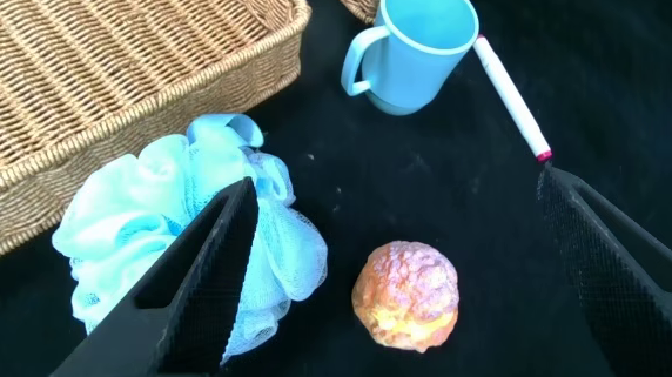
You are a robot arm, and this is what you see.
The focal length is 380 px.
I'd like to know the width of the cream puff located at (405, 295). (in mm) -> Approx. 73 millimeters.
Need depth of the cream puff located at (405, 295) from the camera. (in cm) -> Approx. 24.4 centimeters.
